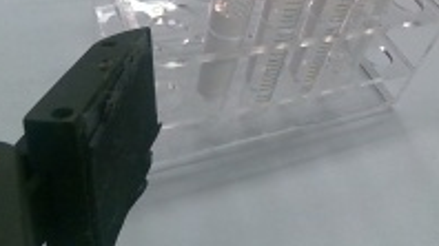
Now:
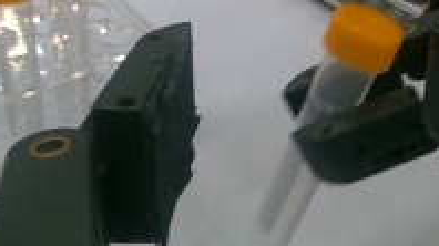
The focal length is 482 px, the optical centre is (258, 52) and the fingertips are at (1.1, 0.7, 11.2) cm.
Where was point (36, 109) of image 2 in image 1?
[323, 56]
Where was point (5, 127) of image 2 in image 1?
[293, 65]
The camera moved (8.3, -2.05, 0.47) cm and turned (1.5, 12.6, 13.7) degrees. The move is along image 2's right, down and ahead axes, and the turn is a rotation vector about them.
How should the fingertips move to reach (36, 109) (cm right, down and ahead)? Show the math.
Match in image 1: (323, 56)
Lens distortion: small
With the camera's turn undone = (323, 56) rotated by (-1.5, -12.6, -13.7) degrees = (218, 66)
Shift in x = 218 - 36 = 182 px
Pixels from centre = 218 - 258 = -40 px
Depth = (focal length · move right - pixels from centre · move ahead) / shift = (482 · 8.3 - (-40) · 0.47) / 182 = (4000.6 - (-18.8)) / 182 = 4019.4 / 182 = 22.1 cm
Right of the camera = (x - centre x) · depth / focal length = (36 - 258) · 22.1 / 482 = -10.2 cm
Down from the camera = (y - centre y) · depth / focal length = (109 - 52) · 22.1 / 482 = 2.6 cm
From the fingertips = (right, down, depth) - fingertips = (-10.2, 2.6, 22.1) - (1.1, 0.7, 11.2) = (-11.3, 1.9, 10.9) cm
Between the fingers? no
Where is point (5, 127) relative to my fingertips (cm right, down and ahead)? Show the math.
Match in image 1: (293, 65)
Lens distortion: small
With the camera's turn undone = (293, 65) rotated by (-1.5, -12.6, -13.7) degrees = (191, 82)
Shift in x = 191 - 5 = 186 px
Pixels from centre = 191 - 258 = -67 px
Depth = (focal length · move right - pixels from centre · move ahead) / shift = (482 · 8.3 - (-67) · 0.47) / 186 = (4000.6 - (-31.49)) / 186 = 4032.09 / 186 = 21.7 cm
Right of the camera = (x - centre x) · depth / focal length = (5 - 258) · 21.7 / 482 = -11.4 cm
Down from the camera = (y - centre y) · depth / focal length = (127 - 52) · 21.7 / 482 = 3.4 cm
From the fingertips = (right, down, depth) - fingertips = (-11.4, 3.4, 21.7) - (1.1, 0.7, 11.2) = (-12.5, 2.7, 10.5) cm
Between the fingers? no
